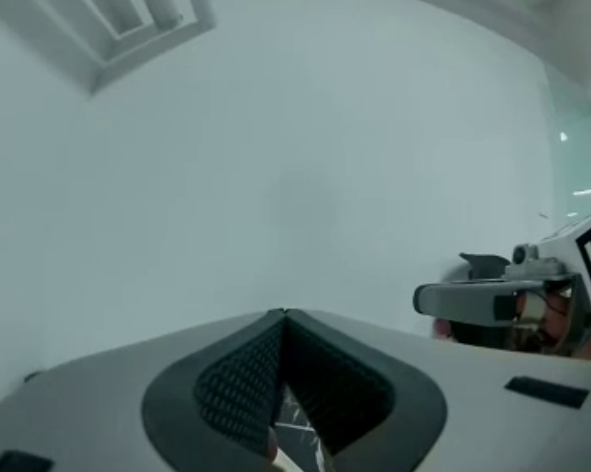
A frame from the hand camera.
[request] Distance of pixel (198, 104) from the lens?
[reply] Depth: 91.7 centimetres.
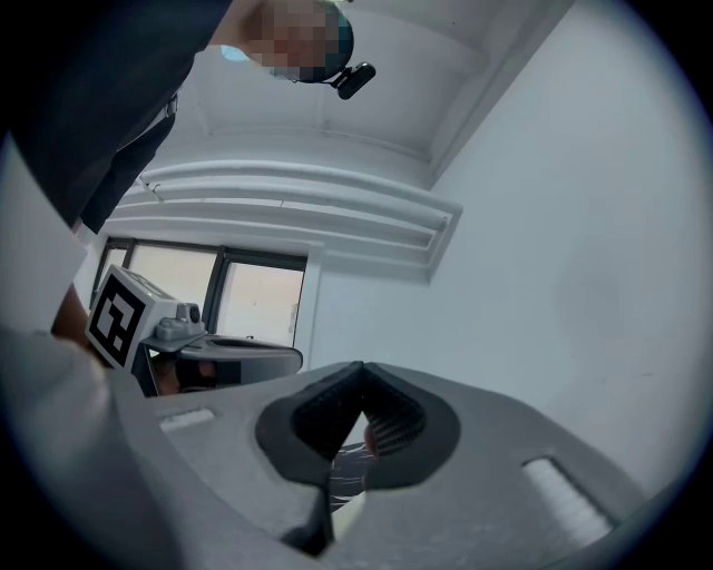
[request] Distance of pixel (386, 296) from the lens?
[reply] Depth: 137.5 centimetres.
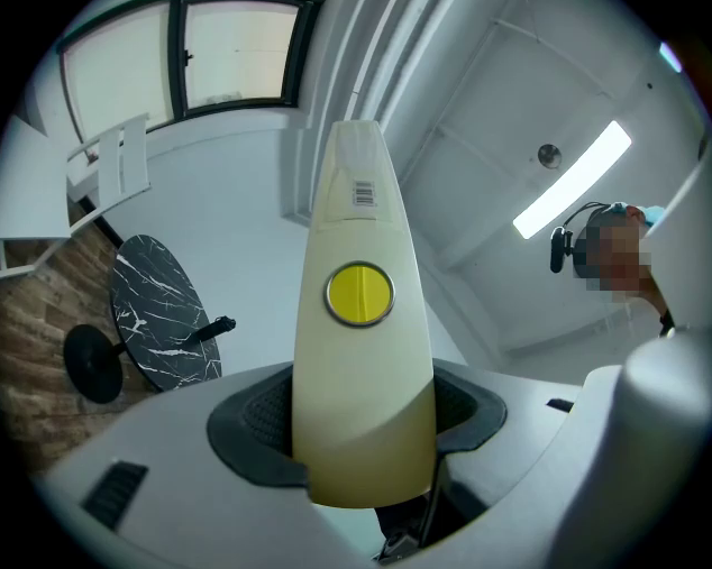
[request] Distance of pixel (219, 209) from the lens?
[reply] Depth: 118.8 centimetres.
